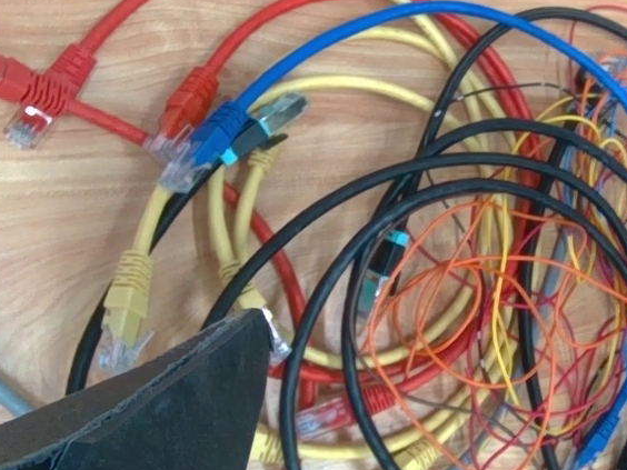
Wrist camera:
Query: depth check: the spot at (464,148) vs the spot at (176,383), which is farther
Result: spot at (464,148)
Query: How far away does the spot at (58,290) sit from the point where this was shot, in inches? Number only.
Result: 11.7
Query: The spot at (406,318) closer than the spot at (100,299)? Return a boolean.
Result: False
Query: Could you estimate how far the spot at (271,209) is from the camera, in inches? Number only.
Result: 12.7
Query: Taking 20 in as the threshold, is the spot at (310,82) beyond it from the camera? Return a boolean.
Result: False
